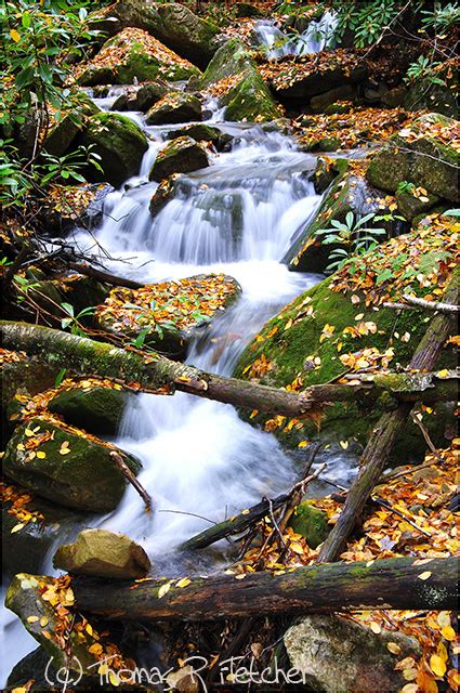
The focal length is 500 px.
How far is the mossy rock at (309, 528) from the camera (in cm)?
336.5
